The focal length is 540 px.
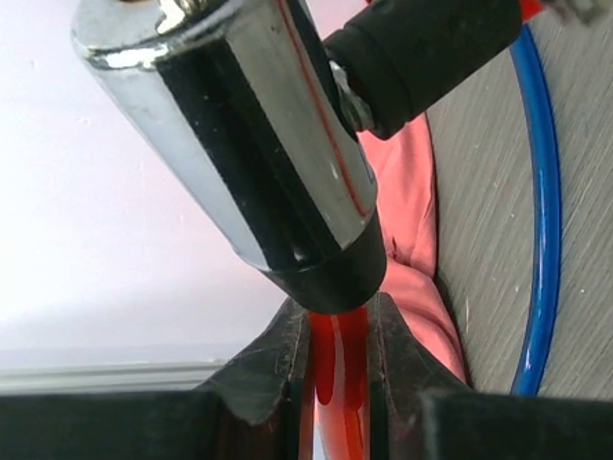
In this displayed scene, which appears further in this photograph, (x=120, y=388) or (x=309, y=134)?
(x=120, y=388)

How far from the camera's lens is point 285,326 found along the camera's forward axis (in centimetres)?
11.2

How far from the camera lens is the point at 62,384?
0.817 m

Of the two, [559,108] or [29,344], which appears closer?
[559,108]

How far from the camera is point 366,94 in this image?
73 millimetres

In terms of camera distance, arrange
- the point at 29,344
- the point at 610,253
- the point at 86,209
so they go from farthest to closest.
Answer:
the point at 29,344 → the point at 86,209 → the point at 610,253

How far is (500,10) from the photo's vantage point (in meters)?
0.073

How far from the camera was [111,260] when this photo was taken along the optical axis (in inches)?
28.80

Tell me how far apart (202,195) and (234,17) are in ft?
0.085

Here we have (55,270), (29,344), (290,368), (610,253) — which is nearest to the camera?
(290,368)

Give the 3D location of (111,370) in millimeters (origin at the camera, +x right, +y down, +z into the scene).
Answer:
(-296, 214, 837)

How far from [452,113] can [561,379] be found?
0.201 meters

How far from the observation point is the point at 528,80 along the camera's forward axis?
0.922 ft

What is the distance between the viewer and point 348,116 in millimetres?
74

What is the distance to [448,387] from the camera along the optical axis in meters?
0.080

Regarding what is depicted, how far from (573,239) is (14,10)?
53.9 cm

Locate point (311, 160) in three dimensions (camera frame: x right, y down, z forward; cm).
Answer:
(0.1, -0.9, 7.1)

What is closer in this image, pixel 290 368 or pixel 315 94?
pixel 315 94

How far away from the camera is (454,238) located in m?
0.376

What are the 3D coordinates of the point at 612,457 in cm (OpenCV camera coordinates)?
(1.8, 1.4, 3.1)

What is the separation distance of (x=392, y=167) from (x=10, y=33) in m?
0.399

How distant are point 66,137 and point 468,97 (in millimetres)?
456

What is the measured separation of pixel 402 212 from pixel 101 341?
57.3 centimetres
